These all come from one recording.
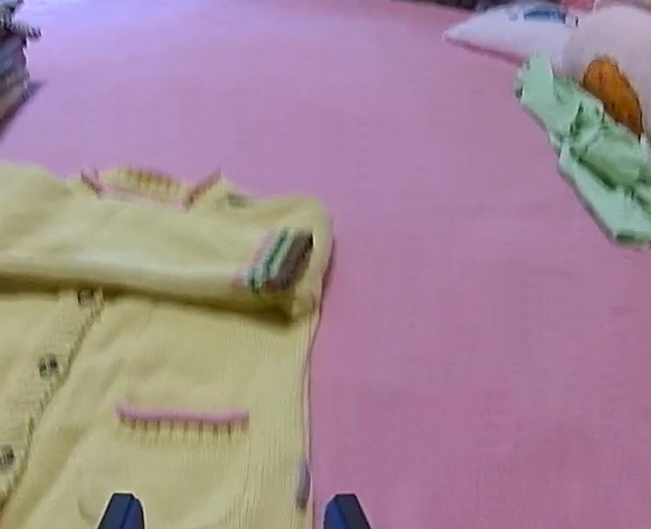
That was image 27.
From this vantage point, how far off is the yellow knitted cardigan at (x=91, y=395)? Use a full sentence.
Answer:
In this image, the depth of the yellow knitted cardigan at (x=91, y=395) is roughly 280 millimetres.
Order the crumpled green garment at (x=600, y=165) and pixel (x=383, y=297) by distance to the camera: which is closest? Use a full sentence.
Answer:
Of the two, the crumpled green garment at (x=600, y=165) and pixel (x=383, y=297), the one nearest the camera is pixel (x=383, y=297).
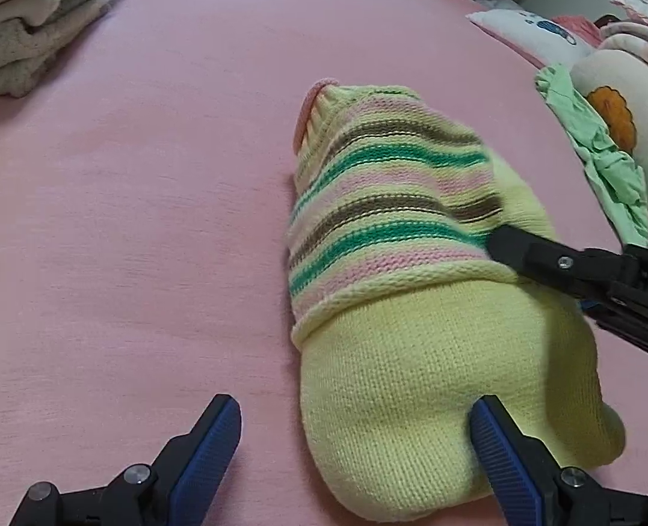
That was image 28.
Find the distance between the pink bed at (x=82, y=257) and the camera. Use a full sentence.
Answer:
Measured from the camera, the pink bed at (x=82, y=257) is 161 millimetres away.
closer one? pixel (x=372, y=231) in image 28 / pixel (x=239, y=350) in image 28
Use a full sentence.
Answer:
Between pixel (x=372, y=231) in image 28 and pixel (x=239, y=350) in image 28, the one more in the foreground is pixel (x=372, y=231) in image 28.
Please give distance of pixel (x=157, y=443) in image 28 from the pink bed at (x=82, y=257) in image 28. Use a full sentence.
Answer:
In the real scene, pixel (x=157, y=443) in image 28 and the pink bed at (x=82, y=257) in image 28 are separated by 100 millimetres, point to point.
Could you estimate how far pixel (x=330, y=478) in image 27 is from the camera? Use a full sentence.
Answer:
The range from the camera to pixel (x=330, y=478) in image 27 is 269 millimetres.
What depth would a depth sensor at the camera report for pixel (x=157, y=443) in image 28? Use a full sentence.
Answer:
Measured from the camera, pixel (x=157, y=443) in image 28 is 128 millimetres away.
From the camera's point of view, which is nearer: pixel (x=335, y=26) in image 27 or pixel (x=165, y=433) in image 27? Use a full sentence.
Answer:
Of pixel (x=335, y=26) in image 27 and pixel (x=165, y=433) in image 27, the camera is closer to pixel (x=165, y=433) in image 27.
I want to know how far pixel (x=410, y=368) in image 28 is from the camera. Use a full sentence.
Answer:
Pixel (x=410, y=368) in image 28 has a depth from the camera of 111 millimetres.
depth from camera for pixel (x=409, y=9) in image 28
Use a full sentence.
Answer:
In camera coordinates, pixel (x=409, y=9) in image 28 has a depth of 668 millimetres.
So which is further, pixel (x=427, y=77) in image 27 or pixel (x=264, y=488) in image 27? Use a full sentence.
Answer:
From the camera's viewpoint, the farther of pixel (x=427, y=77) in image 27 and pixel (x=264, y=488) in image 27 is pixel (x=427, y=77) in image 27.
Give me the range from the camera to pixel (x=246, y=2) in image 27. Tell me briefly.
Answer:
Pixel (x=246, y=2) in image 27 is at a depth of 1326 millimetres.
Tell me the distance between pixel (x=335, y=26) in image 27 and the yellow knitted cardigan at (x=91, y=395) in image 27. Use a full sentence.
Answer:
The vector from pixel (x=335, y=26) in image 27 to the yellow knitted cardigan at (x=91, y=395) in image 27 has a length of 1090 millimetres.
